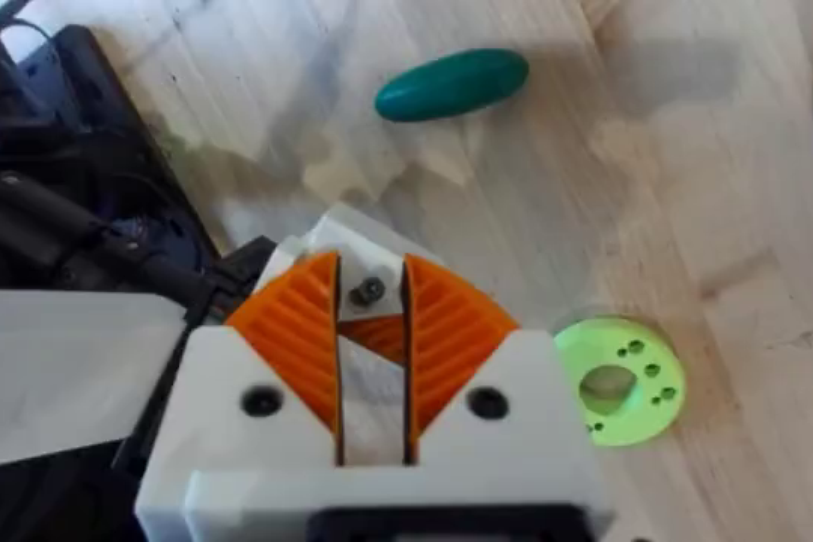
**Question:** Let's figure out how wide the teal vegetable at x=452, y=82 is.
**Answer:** 3.3 centimeters

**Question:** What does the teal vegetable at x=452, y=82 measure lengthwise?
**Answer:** 8.9 centimeters

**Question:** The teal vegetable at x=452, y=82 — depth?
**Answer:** 30.7 centimeters

